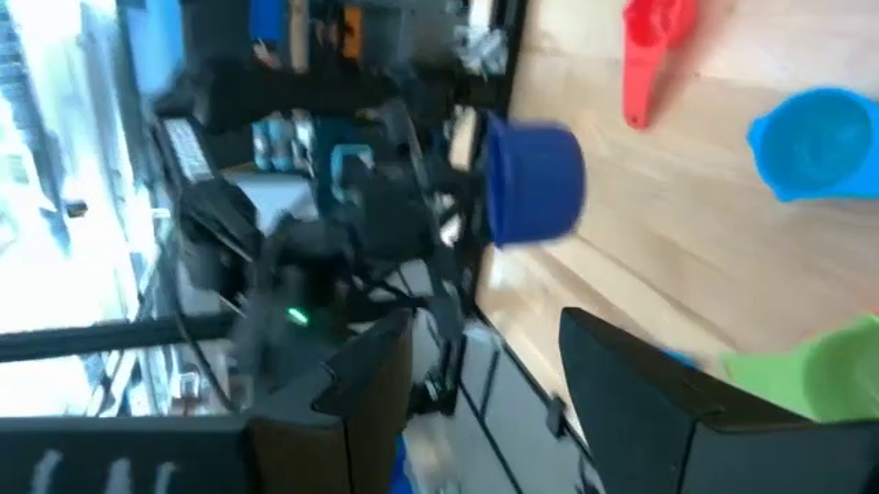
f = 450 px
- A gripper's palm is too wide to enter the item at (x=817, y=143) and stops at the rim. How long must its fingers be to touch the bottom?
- 1.0 inches.
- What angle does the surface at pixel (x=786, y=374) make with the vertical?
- 78 degrees.
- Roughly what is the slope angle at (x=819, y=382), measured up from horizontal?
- 71 degrees.
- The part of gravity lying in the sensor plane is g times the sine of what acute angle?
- 68 degrees.
